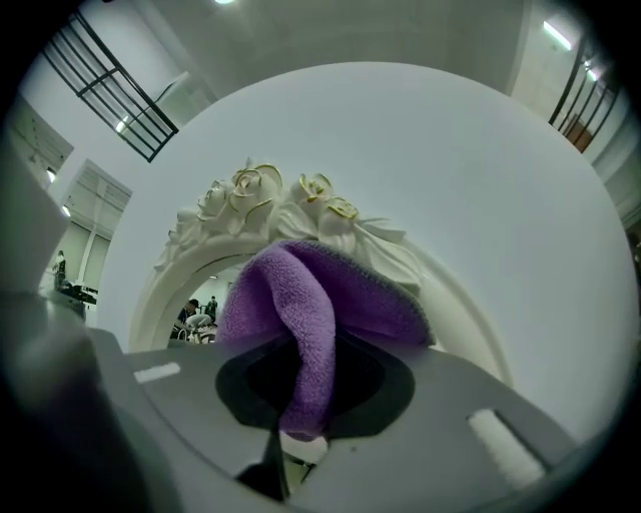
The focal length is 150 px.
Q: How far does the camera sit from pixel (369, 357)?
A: roughly 6.4 centimetres
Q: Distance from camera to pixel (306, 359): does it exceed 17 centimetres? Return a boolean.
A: false
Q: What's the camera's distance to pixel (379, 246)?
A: roughly 8.9 centimetres
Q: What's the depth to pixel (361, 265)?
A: roughly 9.6 centimetres
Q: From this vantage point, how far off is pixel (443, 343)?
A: roughly 6.5 centimetres
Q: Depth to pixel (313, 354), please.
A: roughly 7.9 centimetres
